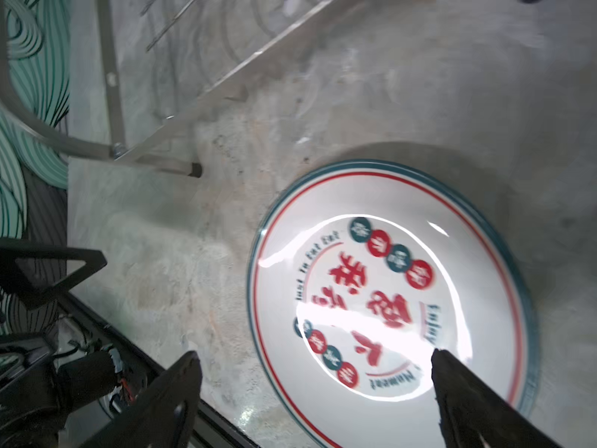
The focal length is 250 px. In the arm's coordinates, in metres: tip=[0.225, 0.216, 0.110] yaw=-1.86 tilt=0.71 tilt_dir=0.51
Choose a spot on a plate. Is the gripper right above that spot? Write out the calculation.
Plate: at (393, 294)
Going straight down, the gripper lands at: (387, 294)
Gap right in the image ≈ 0.004 m
Gap up in the image ≈ 0.001 m
Image right, in the arm's axes = (cos(yaw), sin(yaw)) = (cos(-1.86), sin(-1.86)) = (-0.285, -0.958)
Image up, in the arm's axes = (-sin(yaw), cos(yaw)) = (0.958, -0.285)
Move = gap right × image right + gap up × image up = 0.004 × (-0.285, -0.958) + 0.001 × (0.958, -0.285) = (0.000, -0.004) m
New position = tip + move = (0.225, 0.216) + (0.000, -0.004) = (0.225, 0.212) m
Length of the move = √(0.000² + (-0.004)²) = 0.004 m
Lined up (within 0.02 m)? 0.004 < 0.02, so yes
